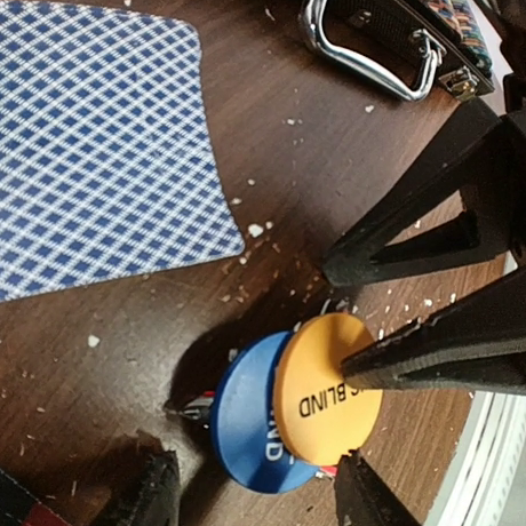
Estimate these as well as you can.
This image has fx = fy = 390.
TCP move to the shiny metal handle (L/R, U/D, F/B) ... 1.9 inches to the right, 4.4 inches up, 5.0 inches forward
jaw alignment to the blue button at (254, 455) ... 0.0 inches to the left, 0.1 inches up
